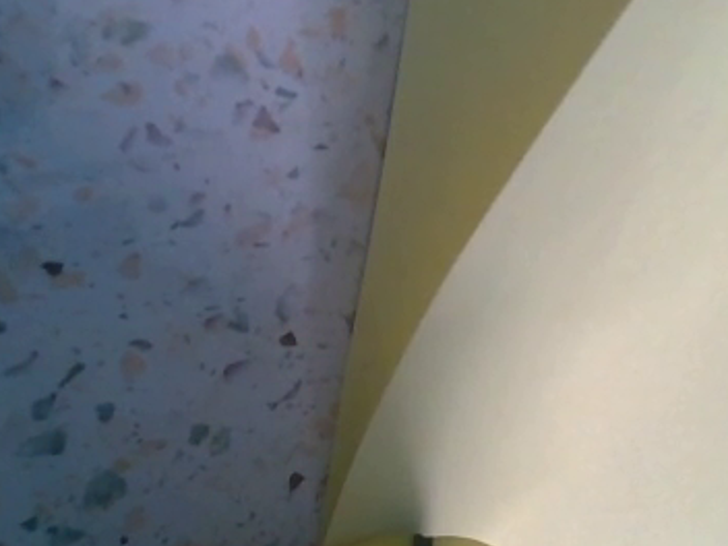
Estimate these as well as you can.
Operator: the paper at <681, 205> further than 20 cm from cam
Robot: no
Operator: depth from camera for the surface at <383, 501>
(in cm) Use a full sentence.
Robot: The surface at <383, 501> sits 8.8 cm from the camera.
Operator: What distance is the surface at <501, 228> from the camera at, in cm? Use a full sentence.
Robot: In this image, the depth of the surface at <501, 228> is roughly 8.3 cm.
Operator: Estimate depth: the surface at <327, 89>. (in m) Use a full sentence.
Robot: In this image, the depth of the surface at <327, 89> is roughly 0.072 m.
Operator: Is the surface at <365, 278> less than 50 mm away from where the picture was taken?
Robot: no
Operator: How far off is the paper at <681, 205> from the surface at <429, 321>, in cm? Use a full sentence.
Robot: distance from the surface at <429, 321> to the paper at <681, 205> is roughly 3.8 cm
